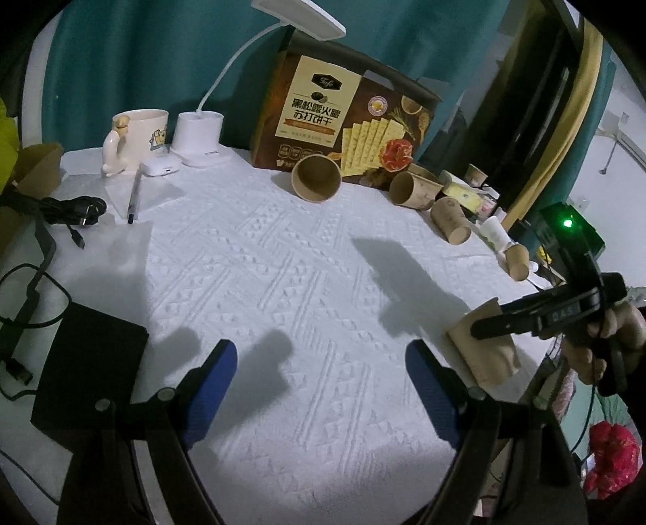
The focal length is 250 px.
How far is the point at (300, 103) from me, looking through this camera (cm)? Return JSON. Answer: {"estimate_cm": 33}
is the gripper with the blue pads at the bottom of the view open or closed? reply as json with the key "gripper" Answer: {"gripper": "open"}
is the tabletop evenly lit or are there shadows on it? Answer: there are visible shadows on it
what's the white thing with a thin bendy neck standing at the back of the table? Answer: a desk lamp
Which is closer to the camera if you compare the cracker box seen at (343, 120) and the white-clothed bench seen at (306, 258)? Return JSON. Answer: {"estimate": "white-clothed bench"}
